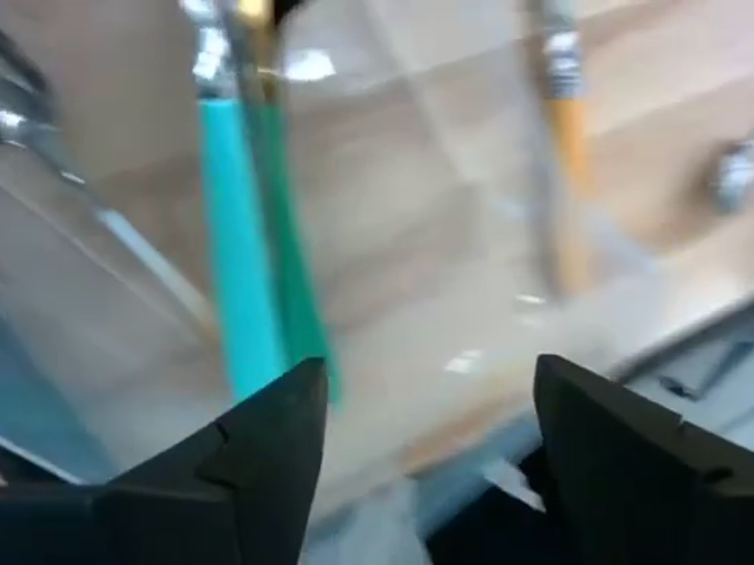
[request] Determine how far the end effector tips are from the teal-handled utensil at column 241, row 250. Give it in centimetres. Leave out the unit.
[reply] 7.9
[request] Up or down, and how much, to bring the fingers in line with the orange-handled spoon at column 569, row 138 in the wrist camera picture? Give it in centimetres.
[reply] 4.2 up
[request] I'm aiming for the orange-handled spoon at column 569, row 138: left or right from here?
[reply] right
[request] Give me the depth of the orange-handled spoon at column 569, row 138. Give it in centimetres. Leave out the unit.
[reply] 20.2
